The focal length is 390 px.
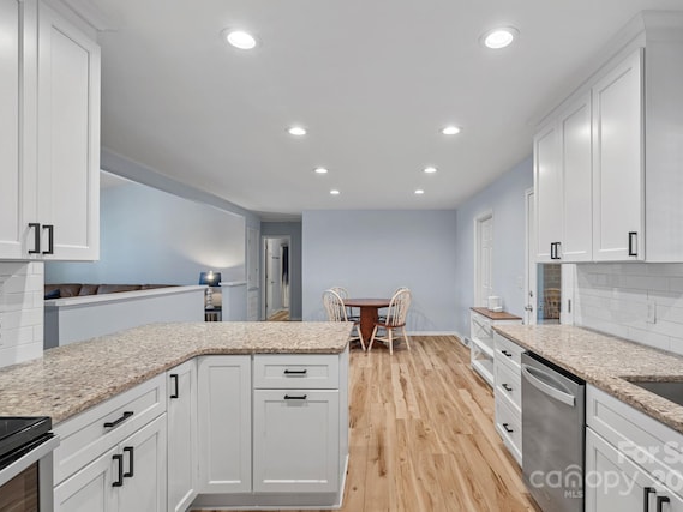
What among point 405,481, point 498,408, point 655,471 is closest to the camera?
point 655,471

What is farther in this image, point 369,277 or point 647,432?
point 369,277

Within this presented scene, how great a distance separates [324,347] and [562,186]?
1.70 metres

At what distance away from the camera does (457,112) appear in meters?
2.51

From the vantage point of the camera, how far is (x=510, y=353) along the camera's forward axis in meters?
2.45

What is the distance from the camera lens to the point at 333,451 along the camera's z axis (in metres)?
2.00

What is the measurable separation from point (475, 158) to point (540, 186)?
1179 mm

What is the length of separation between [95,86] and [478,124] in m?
2.29

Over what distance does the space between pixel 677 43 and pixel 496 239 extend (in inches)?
126

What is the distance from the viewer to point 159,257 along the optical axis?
26.8ft

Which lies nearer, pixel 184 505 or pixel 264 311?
pixel 184 505

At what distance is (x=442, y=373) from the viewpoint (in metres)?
4.50

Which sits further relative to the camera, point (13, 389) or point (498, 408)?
point (498, 408)

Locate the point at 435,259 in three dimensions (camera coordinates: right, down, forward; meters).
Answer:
(1.70, 0.06, 6.91)

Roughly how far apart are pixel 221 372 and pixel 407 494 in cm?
126

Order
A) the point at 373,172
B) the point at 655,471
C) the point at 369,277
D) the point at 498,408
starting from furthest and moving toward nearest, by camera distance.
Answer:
the point at 369,277, the point at 373,172, the point at 498,408, the point at 655,471

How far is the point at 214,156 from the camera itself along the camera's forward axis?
12.2ft

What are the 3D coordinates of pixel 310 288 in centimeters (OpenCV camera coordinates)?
(-56, 59, 709)

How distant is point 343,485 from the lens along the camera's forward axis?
7.36 ft

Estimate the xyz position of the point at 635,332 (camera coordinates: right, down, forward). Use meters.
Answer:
(1.59, 0.42, 2.03)

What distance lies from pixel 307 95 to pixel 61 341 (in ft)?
9.19

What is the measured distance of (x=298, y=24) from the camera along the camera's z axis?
5.37ft

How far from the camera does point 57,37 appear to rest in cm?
151
